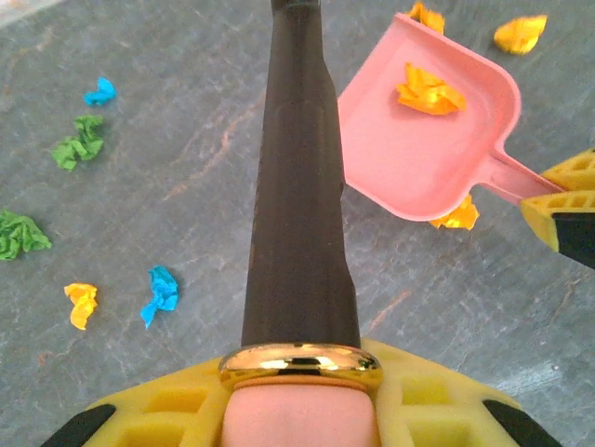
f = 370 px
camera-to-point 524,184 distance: 10.5 inches.
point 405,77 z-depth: 11.8 inches.
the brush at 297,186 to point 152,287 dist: 13.0 inches.
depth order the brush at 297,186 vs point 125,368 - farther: Point 125,368.
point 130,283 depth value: 16.0 inches.
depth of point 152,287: 14.5 inches.
